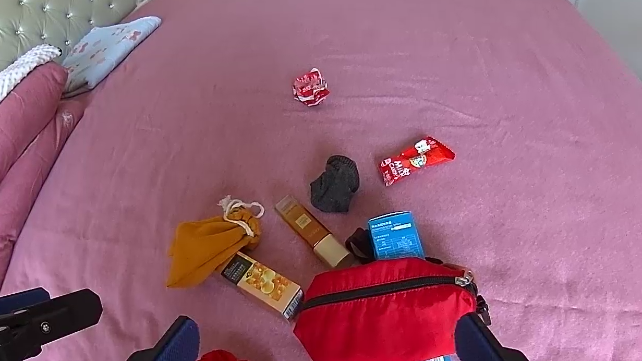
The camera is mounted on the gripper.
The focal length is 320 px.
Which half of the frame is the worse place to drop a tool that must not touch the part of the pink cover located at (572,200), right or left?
right

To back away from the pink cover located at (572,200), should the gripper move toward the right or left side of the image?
left

